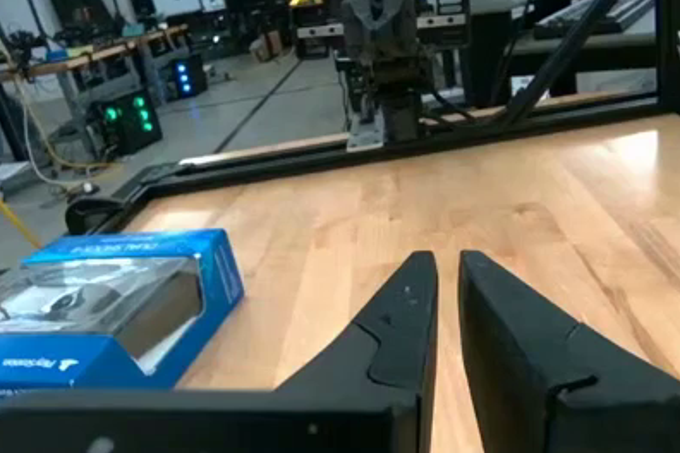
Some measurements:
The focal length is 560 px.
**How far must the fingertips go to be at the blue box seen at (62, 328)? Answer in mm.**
334

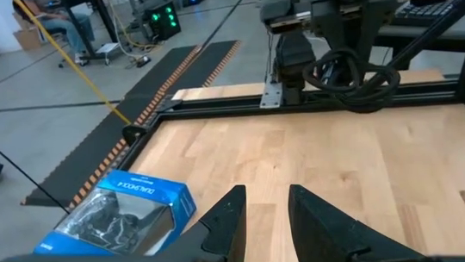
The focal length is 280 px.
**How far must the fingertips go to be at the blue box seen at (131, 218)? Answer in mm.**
377

